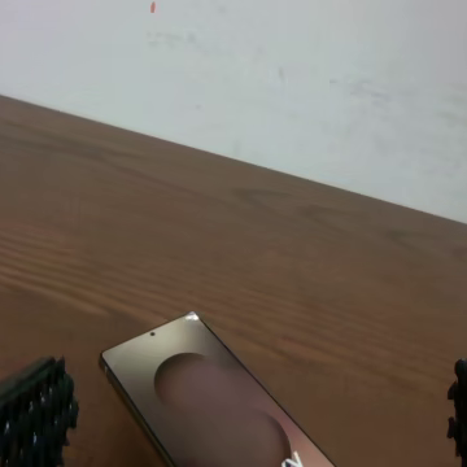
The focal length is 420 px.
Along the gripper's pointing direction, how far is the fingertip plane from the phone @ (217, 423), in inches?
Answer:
About 4 in along the axis.
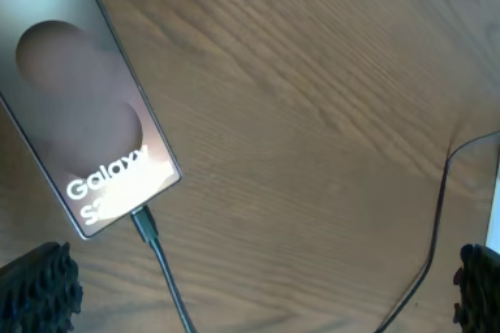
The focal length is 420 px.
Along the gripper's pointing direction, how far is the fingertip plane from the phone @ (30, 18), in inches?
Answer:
About 7 in along the axis.
